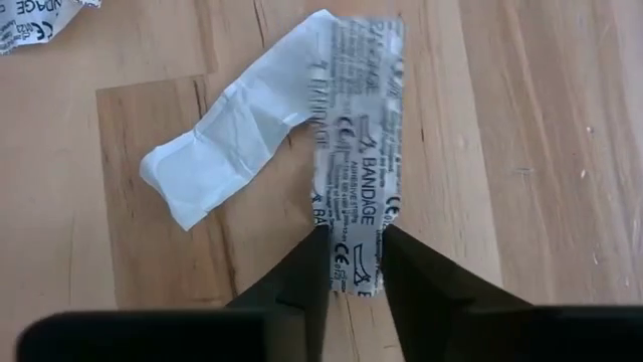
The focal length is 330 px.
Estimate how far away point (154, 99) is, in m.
0.097
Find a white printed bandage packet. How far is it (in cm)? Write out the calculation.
Pixel: (358, 70)
Edge pixels: (315, 155), (400, 158)
Span in pixels = sqrt((400 - 315)**2 + (158 - 155)**2) = 85 px
Actual span ~ 2.4 cm
Distance from the camera = focal length * actual span / span in pixels = 330 * 2.4 / 85 = 9.3 cm
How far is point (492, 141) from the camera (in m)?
0.097
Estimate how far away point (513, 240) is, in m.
0.097
